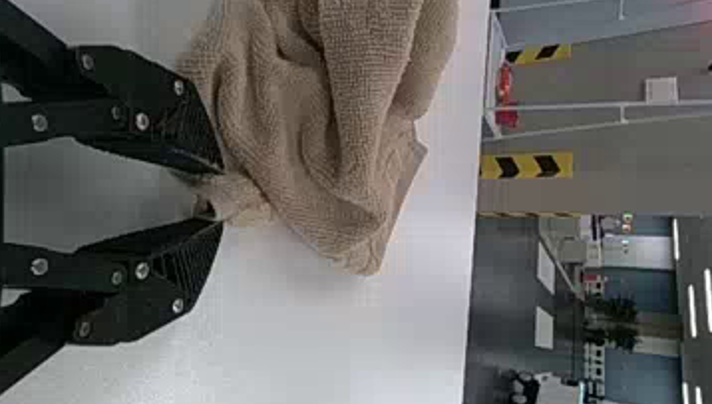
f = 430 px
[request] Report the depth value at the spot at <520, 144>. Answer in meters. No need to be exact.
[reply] The camera is 2.1m from the spot at <520, 144>.
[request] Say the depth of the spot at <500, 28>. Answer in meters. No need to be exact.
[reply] Depth: 2.2m.
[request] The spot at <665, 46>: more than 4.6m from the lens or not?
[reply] no
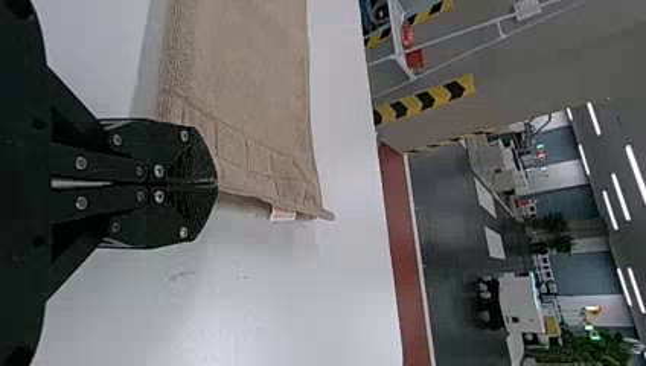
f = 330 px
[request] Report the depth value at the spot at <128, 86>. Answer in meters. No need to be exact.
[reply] The camera is 0.2m from the spot at <128, 86>.
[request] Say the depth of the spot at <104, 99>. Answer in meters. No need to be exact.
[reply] Depth: 0.2m.
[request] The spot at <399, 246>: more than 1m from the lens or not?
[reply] yes
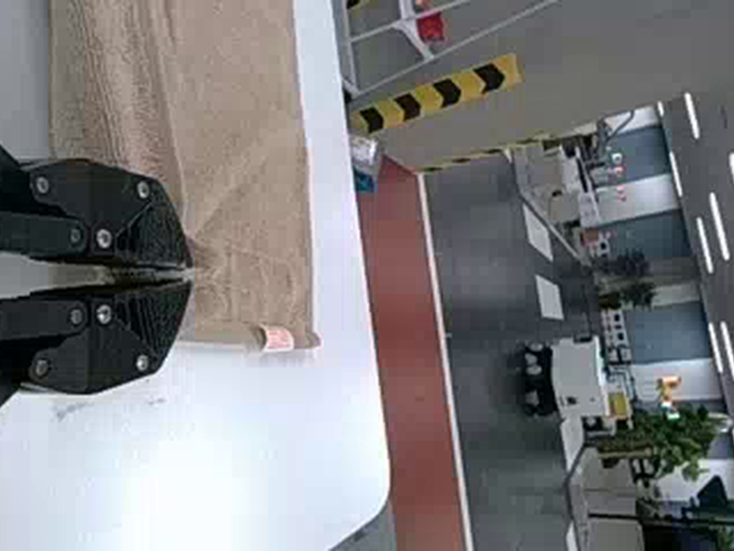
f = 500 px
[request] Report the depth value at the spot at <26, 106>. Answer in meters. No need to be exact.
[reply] The camera is 0.3m from the spot at <26, 106>.
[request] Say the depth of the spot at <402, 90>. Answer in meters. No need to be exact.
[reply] Depth: 2.3m.
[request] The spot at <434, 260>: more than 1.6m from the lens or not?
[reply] yes
